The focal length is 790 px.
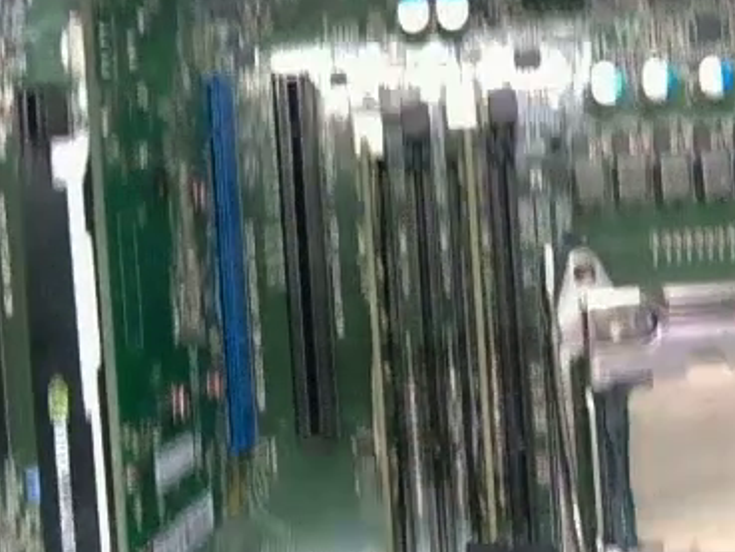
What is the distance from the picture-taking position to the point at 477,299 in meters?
0.19

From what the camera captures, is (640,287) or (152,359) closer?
(152,359)

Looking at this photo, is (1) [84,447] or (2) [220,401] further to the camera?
(2) [220,401]

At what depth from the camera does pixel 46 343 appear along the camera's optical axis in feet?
0.43

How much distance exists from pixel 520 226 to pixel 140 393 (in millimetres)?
99

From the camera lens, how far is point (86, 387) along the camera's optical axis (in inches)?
5.13

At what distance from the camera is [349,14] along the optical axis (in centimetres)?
19.7

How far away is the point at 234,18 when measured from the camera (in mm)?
200

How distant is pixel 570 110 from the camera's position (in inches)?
7.53

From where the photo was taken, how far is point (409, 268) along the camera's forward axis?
19.4cm

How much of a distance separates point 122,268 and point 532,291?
0.10 metres

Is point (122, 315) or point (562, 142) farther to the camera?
point (562, 142)

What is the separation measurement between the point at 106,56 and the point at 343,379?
95 mm

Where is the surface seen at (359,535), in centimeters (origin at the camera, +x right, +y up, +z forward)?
(-0.2, -6.4, 19.5)

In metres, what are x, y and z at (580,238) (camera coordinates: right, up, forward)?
(0.053, 0.009, 0.191)

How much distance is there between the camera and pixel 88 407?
130 millimetres

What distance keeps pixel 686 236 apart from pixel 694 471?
57 mm

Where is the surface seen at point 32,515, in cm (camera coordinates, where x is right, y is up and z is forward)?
(-8.2, -5.9, 20.3)

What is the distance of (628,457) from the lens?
0.604 feet

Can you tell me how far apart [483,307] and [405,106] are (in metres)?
0.05
